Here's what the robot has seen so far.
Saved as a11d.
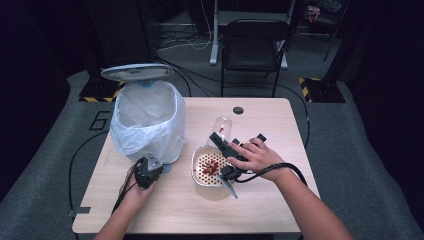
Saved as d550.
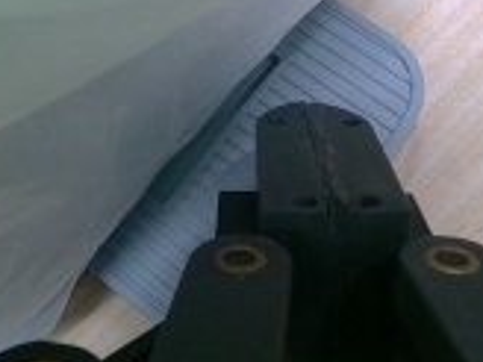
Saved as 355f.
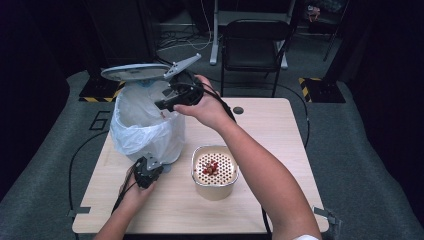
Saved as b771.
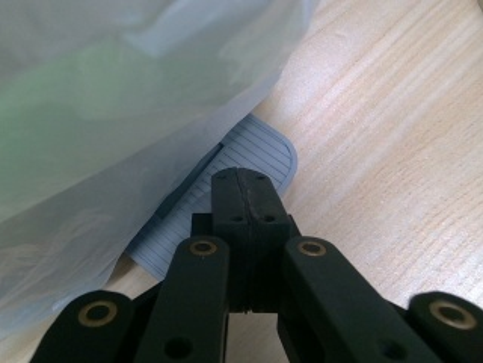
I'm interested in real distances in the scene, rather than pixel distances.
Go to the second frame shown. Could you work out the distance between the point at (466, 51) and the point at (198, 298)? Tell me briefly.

About 8.8 centimeters, straight-line.

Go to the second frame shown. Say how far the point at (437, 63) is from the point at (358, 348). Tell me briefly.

Looks like 7.0 centimeters.

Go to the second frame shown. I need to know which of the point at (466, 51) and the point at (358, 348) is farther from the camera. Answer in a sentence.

The point at (466, 51) is the more distant one.

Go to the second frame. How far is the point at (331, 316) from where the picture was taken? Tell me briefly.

About 8.0 centimeters.

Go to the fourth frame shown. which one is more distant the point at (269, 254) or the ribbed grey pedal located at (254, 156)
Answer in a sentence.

The ribbed grey pedal located at (254, 156) lies farther out.

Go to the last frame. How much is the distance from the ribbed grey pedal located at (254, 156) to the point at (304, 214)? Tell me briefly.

Roughly 2.8 centimeters in a straight line.

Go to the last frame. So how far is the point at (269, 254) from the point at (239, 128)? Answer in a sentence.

I get 6.0 centimeters.

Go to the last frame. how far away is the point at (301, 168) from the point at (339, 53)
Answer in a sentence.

I get 6.0 centimeters.

